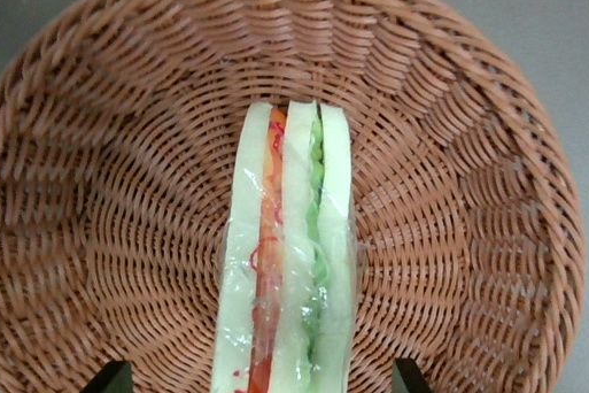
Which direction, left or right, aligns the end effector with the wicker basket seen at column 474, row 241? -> Right
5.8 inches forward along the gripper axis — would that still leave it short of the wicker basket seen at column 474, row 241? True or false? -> False
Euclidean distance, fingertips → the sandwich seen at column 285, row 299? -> 0.026 metres
